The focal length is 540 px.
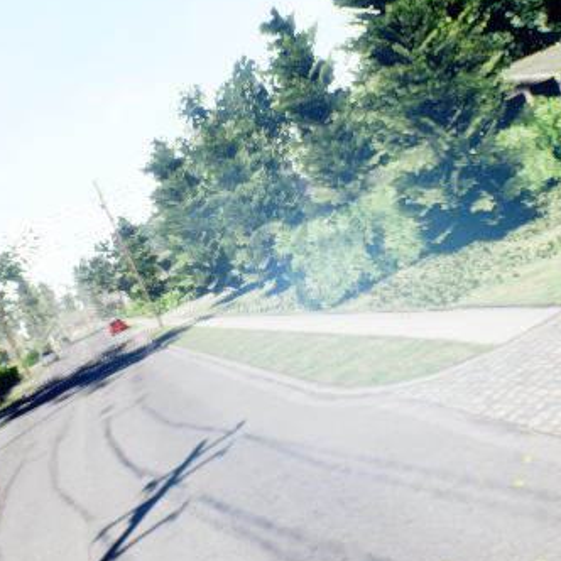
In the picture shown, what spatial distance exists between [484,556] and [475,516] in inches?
20.3

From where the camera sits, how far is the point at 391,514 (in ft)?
18.1

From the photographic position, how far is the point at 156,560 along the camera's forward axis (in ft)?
21.9

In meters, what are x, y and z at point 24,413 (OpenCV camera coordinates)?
(-13.10, 6.67, 27.33)

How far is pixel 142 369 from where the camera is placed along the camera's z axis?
23641 millimetres

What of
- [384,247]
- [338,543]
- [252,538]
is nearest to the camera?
[338,543]

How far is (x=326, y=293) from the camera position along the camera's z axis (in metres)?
16.9

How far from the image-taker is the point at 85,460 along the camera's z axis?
1283cm

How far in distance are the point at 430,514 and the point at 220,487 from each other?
3.58m

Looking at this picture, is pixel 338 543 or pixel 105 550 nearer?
pixel 338 543

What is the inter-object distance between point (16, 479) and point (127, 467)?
5314mm

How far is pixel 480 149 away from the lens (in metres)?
15.5

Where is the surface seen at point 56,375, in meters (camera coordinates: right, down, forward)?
(-17.59, 7.33, 41.86)

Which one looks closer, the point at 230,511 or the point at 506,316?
the point at 230,511

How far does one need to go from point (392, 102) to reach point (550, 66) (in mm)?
25311

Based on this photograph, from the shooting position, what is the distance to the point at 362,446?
7184 millimetres

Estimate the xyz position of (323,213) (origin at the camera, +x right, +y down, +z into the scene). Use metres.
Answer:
(1.96, -3.22, 25.40)

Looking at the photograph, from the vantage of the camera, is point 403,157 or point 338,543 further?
point 403,157

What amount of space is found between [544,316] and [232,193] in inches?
834

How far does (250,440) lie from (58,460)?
738 centimetres

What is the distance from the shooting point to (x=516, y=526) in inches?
182

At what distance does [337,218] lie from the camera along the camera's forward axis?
56.5 ft

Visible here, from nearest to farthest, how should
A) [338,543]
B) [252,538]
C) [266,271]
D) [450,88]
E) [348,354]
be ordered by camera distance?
1. [338,543]
2. [252,538]
3. [348,354]
4. [450,88]
5. [266,271]
